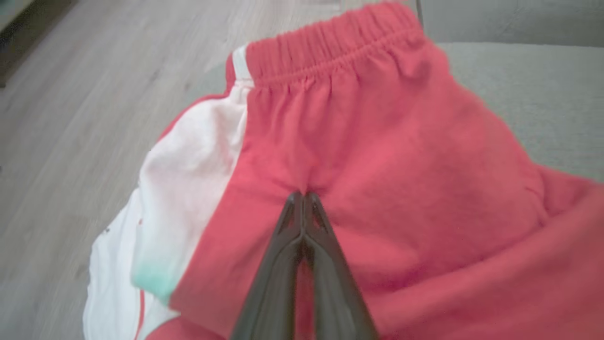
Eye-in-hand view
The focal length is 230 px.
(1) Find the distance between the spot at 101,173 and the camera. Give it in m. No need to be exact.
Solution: 0.70
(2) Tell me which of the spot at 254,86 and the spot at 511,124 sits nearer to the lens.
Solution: spot at 254,86
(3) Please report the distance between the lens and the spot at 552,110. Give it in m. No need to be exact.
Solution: 0.18
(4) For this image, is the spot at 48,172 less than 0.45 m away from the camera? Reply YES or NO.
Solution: NO
